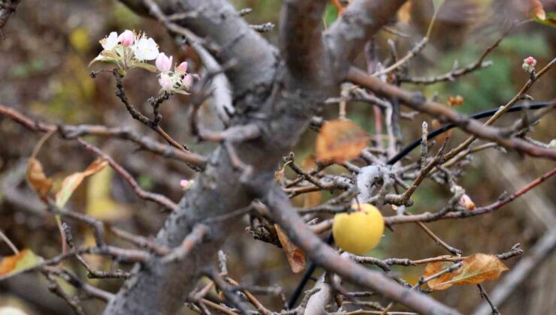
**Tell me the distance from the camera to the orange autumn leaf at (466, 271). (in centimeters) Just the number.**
100.3

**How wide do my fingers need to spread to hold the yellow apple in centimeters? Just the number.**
5.4

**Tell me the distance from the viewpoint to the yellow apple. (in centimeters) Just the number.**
86.5

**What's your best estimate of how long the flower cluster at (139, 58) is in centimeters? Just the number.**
12.5

